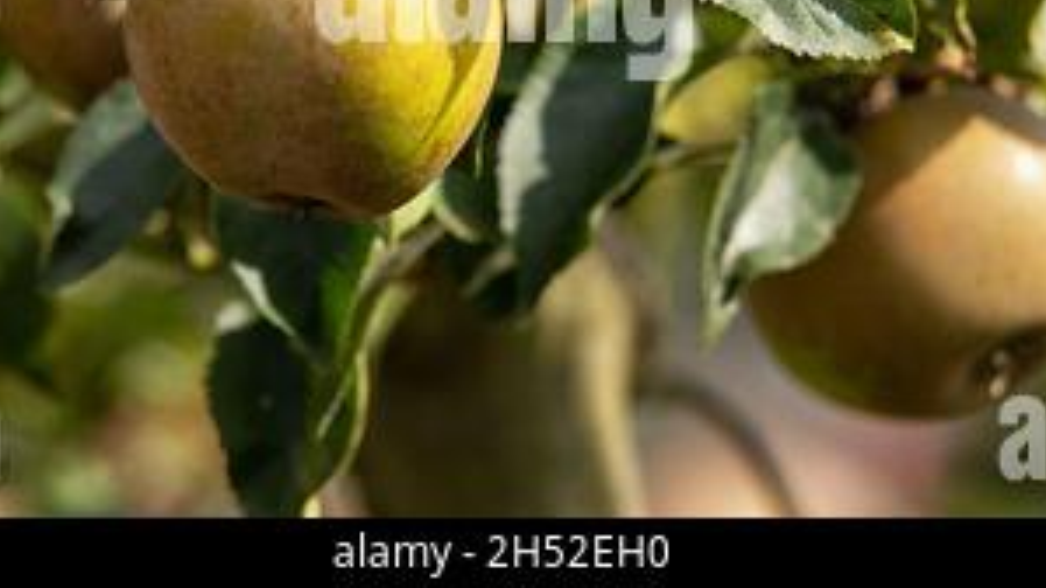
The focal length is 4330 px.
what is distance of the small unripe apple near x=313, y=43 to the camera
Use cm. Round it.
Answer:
77cm.
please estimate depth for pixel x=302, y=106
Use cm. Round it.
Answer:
77cm.
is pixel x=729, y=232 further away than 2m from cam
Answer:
No.
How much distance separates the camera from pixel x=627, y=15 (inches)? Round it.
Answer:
36in.
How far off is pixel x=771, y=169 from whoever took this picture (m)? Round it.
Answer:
0.90m.
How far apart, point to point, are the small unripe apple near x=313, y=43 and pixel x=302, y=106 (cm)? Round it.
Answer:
1cm.
